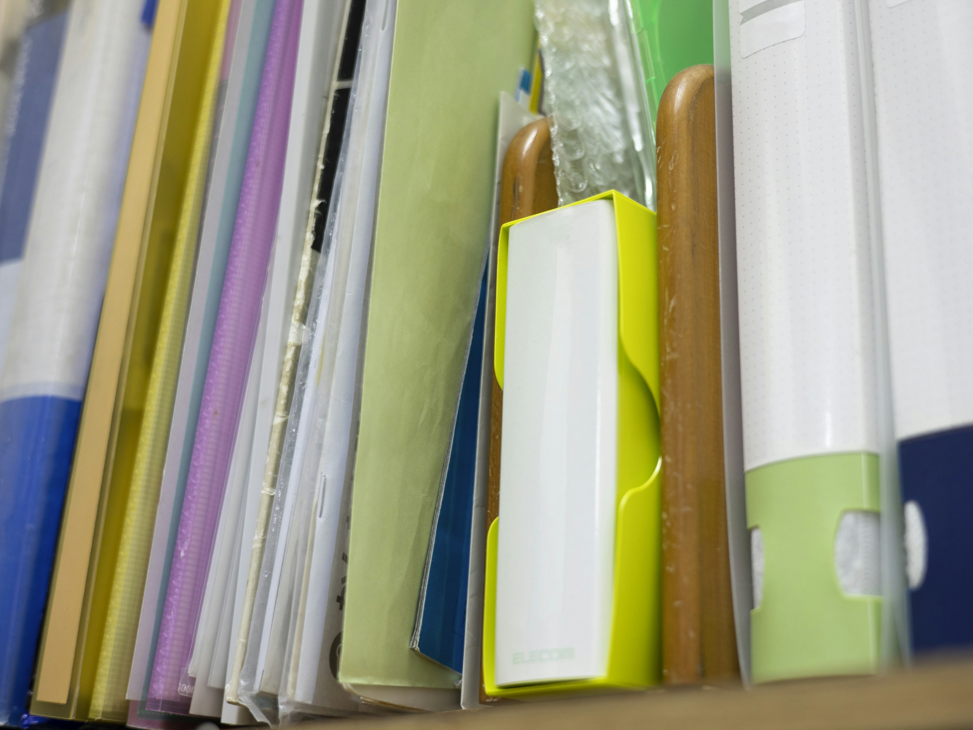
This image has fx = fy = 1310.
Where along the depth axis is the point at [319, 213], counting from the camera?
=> Looks like 45.1 cm.
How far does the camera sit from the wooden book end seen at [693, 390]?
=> Roughly 37.2 cm.
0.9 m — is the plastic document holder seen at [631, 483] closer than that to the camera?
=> Yes.
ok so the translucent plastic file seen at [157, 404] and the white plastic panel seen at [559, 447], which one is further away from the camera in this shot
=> Farther: the translucent plastic file
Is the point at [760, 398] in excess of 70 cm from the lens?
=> No.
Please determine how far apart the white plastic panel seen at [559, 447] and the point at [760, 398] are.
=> Just about 6.0 cm.
